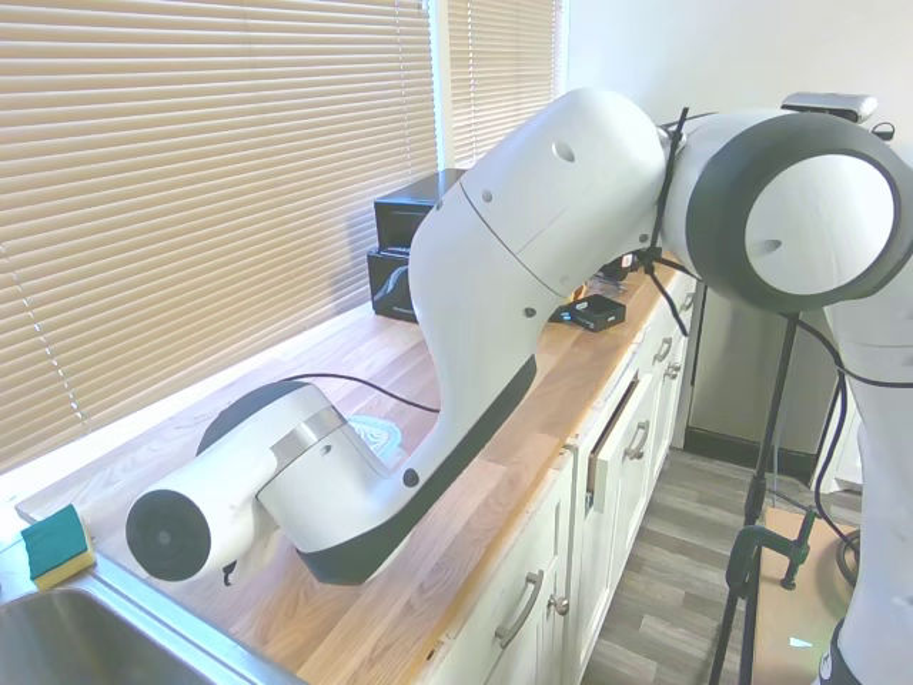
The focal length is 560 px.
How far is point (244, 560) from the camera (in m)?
0.577
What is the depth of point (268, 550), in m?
0.628
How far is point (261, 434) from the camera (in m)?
0.436
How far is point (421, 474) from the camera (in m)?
0.408
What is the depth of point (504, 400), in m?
0.378
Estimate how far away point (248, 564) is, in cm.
57.8
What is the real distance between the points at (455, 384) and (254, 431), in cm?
17.3
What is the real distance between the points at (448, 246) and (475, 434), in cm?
13.1
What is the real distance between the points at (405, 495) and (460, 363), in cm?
11.9
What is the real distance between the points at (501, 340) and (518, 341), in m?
0.013
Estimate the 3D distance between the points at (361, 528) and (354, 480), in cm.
3.7
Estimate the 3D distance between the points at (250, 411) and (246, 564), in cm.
22.3
